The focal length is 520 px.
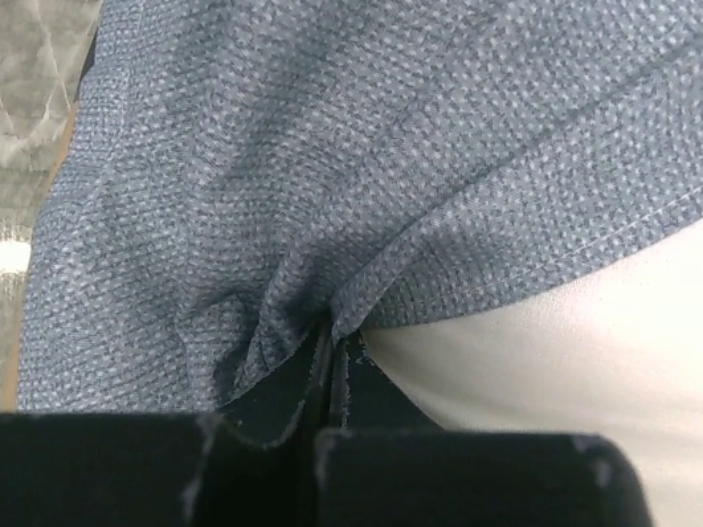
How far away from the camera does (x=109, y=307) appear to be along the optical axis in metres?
0.122

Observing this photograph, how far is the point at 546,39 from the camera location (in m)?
0.104

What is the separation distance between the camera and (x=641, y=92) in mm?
105

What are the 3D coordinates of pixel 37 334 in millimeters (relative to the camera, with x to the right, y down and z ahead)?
(-74, 17, 123)

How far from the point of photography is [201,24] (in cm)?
10.7

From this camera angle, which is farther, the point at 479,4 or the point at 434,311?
the point at 434,311

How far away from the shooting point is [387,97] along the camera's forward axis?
0.367 ft

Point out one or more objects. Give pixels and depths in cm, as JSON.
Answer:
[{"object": "pillow", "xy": [626, 383], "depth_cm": 11.8}, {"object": "pillowcase", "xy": [335, 131], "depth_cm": 11.6}]

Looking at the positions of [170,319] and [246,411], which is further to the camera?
[170,319]

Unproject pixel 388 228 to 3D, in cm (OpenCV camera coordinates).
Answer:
(0.8, -0.8, 11.8)

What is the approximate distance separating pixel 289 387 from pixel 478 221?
0.054m

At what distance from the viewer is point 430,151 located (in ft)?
0.362

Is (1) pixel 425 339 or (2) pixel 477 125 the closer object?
(2) pixel 477 125

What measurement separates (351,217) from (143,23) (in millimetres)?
65

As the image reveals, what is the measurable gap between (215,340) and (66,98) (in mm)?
151

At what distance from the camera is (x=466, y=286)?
122mm

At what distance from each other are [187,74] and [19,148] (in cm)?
14.0

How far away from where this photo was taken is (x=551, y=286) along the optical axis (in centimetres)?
11.6
